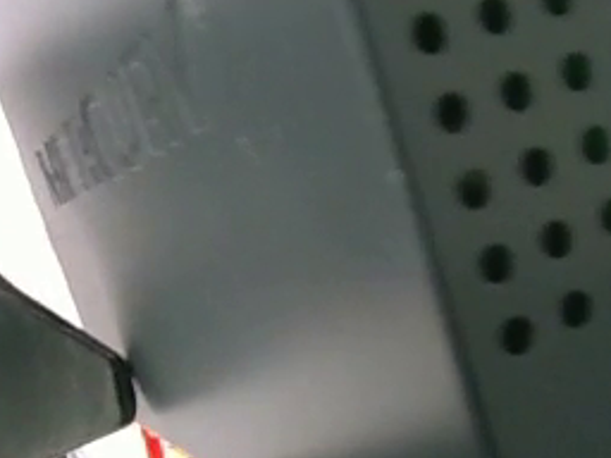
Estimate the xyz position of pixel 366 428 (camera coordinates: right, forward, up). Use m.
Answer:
(0.005, 0.082, -0.018)

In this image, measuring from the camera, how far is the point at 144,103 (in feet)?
0.354

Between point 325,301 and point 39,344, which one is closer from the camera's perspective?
point 325,301

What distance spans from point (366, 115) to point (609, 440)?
0.093 ft

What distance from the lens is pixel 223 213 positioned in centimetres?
9.6

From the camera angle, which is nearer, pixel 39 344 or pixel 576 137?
pixel 576 137

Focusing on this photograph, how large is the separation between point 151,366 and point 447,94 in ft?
0.332

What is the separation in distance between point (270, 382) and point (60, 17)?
0.058m

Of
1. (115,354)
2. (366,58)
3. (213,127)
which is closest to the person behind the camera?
(366,58)

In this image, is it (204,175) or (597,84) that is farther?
(204,175)

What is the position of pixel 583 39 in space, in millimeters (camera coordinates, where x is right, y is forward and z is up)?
(19, 64, 12)

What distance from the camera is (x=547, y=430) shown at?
64mm

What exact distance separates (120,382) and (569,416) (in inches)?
4.47

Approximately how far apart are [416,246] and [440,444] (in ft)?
0.053

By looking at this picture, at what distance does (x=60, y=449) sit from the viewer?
170 millimetres

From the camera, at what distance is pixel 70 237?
174 mm

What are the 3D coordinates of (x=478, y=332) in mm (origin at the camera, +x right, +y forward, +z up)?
(12, 63, -7)

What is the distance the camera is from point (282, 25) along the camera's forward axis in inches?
2.78

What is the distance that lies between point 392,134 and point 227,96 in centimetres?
2.7

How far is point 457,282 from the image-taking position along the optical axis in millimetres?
63

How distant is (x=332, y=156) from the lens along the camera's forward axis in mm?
70

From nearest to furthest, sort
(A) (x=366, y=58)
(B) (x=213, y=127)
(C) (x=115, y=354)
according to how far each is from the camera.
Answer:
(A) (x=366, y=58), (B) (x=213, y=127), (C) (x=115, y=354)

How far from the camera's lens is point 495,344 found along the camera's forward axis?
0.208 feet
